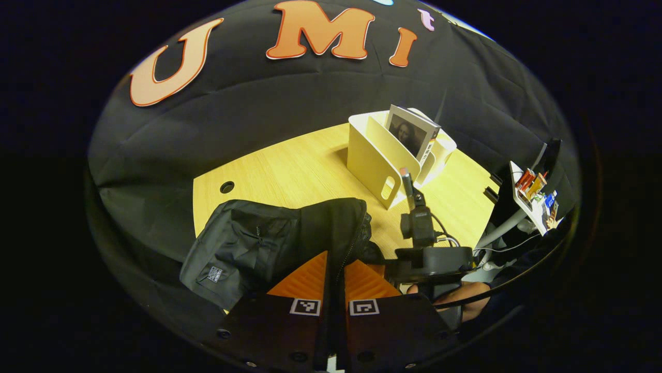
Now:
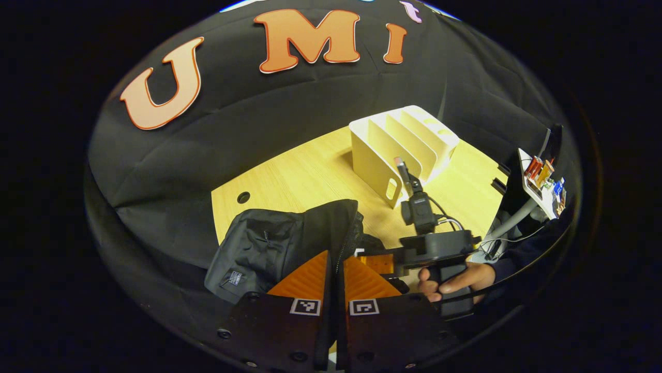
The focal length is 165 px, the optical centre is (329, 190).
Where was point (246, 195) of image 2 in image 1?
[230, 184]
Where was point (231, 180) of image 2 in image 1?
[217, 167]
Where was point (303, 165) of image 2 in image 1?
[294, 158]
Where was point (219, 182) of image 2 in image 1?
[204, 168]
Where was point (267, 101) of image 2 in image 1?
[266, 88]
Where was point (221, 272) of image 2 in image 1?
[198, 266]
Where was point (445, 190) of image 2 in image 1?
[439, 194]
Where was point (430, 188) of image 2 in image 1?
[425, 192]
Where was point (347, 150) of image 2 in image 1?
[342, 147]
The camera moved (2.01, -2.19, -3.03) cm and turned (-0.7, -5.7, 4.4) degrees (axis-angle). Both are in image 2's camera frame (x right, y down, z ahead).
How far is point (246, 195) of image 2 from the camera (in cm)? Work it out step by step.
Same point in image 1: (230, 184)
Lens distortion: too large to triangulate
Estimated depth ≈ 55.8 cm
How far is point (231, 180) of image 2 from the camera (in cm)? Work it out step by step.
Same point in image 1: (217, 167)
Lens distortion: too large to triangulate
Estimated depth ≈ 61.4 cm
